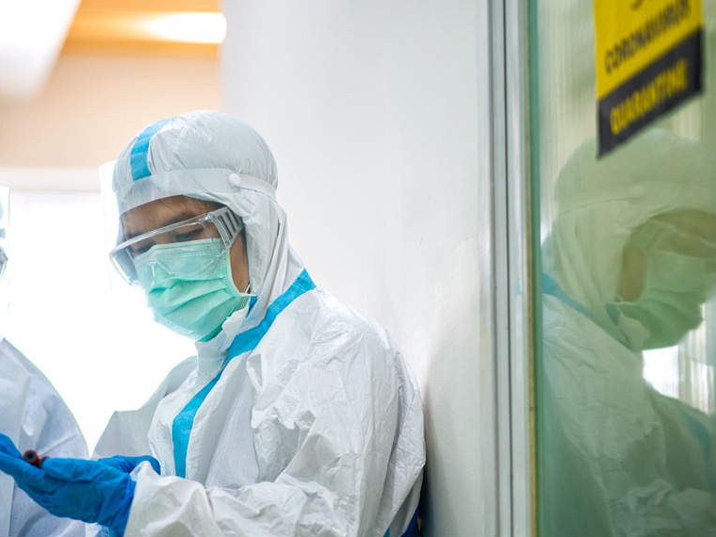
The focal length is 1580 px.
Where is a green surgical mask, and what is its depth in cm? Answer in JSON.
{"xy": [189, 286], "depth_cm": 193.2}
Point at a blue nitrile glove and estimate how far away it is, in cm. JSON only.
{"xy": [70, 485], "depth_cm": 169.4}
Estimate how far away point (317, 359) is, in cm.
179.8
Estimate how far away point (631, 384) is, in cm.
149.1
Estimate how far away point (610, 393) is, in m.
1.52
